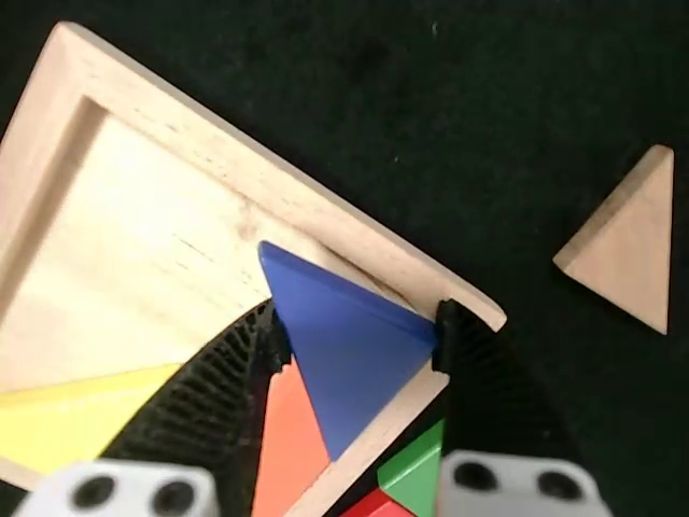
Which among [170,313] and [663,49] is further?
[170,313]

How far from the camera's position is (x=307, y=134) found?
0.116 meters

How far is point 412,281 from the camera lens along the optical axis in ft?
0.408

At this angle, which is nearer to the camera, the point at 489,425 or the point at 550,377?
the point at 489,425

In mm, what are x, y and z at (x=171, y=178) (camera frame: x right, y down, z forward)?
(-40, -18, 118)

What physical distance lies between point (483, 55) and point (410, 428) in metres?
0.105

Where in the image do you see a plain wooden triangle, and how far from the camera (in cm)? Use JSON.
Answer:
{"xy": [630, 249], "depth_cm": 11.7}

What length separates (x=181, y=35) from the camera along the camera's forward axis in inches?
4.24

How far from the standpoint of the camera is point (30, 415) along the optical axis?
0.136 metres

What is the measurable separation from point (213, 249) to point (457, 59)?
0.242 feet

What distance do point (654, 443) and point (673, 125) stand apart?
0.100 metres

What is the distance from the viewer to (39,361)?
13.6 cm

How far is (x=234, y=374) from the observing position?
100 millimetres

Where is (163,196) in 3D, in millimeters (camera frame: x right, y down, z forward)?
(-43, -13, 120)

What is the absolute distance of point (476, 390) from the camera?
0.310 feet

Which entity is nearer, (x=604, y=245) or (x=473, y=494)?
(x=473, y=494)

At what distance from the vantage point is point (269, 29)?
0.108m

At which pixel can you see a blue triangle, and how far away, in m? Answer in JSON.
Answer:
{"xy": [338, 322], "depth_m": 0.116}

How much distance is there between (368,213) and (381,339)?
3.2 centimetres
